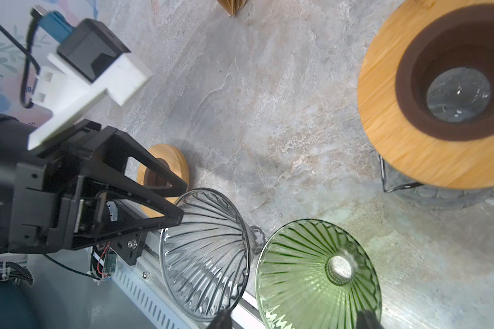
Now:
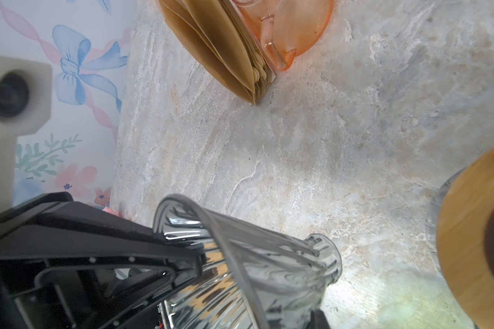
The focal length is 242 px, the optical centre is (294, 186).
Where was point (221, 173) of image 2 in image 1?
[191, 85]
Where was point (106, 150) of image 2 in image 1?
hidden
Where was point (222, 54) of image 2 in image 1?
out of view
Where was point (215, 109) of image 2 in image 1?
[193, 20]
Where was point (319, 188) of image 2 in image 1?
[282, 101]
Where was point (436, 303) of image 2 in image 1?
[369, 207]
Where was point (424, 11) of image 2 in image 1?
out of view
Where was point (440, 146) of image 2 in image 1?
hidden
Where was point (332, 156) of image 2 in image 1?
[299, 70]
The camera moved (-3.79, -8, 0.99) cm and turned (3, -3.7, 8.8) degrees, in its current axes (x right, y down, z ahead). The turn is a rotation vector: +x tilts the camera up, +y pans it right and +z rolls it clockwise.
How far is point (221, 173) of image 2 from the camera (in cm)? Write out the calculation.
Same point in image 1: (191, 85)
Lens distortion: small, but non-square pixels can throw off triangulation
Depth ≈ 36.3 cm
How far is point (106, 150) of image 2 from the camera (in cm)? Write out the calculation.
Same point in image 1: hidden, so can't triangulate
Depth ≈ 58.7 cm
